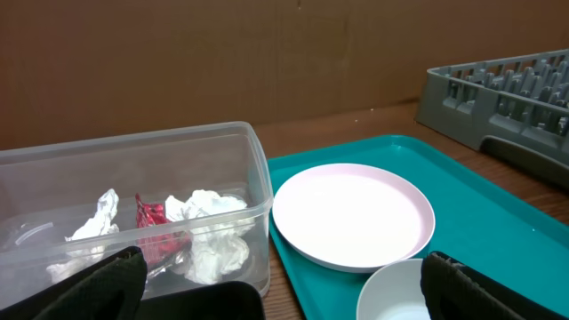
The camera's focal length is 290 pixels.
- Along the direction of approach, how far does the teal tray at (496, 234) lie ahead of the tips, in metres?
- 0.18 m
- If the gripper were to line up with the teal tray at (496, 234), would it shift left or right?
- right
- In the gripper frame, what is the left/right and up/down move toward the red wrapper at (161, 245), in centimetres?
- 9 cm to the left, 8 cm down
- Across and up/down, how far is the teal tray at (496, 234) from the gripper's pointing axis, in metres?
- 0.24 m to the right, 0.14 m down
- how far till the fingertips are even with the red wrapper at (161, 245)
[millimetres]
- 99 mm
